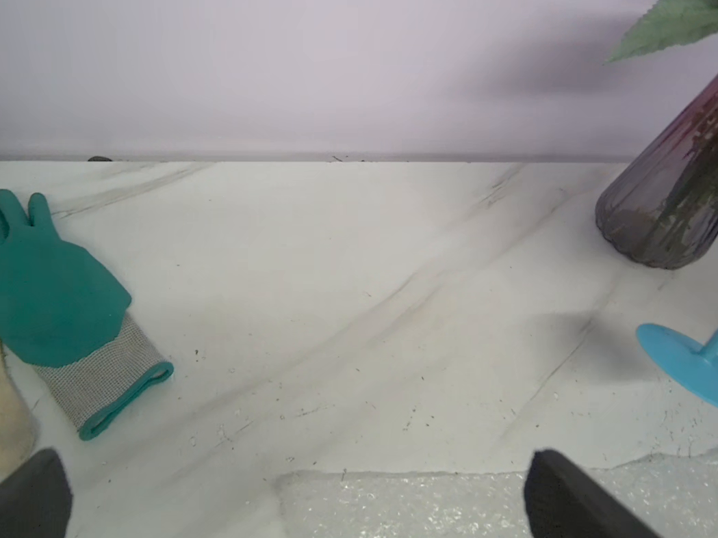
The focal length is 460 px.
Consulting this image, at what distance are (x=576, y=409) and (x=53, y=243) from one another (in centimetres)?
41.0

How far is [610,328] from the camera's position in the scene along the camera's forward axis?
43.9 cm

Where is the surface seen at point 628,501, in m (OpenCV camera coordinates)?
(0.174, 0.140, 0.344)

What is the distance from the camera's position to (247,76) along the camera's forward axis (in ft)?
1.455

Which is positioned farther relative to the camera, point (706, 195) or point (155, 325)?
point (706, 195)

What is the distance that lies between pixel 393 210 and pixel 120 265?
267 millimetres

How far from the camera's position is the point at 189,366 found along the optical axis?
33.0 cm

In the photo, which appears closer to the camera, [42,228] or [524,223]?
[42,228]

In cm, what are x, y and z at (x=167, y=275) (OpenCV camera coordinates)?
(-16.2, 0.5, 37.3)

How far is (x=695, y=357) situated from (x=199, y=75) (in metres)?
0.474

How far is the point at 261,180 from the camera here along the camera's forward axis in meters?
0.472

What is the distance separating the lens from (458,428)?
34.9 cm

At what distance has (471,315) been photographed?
1.362 feet

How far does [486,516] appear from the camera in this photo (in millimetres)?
318

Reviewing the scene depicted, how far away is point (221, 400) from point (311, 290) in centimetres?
11.4

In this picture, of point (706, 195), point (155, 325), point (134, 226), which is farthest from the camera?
point (706, 195)

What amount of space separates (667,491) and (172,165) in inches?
18.87

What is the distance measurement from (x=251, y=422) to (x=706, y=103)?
1.484 feet

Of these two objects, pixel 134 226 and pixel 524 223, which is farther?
pixel 524 223

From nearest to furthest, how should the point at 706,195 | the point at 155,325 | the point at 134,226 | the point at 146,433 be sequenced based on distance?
the point at 146,433 < the point at 155,325 < the point at 134,226 < the point at 706,195

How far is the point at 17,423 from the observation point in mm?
277

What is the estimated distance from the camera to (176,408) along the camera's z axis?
1.021 ft

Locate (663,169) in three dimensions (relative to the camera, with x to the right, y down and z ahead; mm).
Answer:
(282, -90, 461)
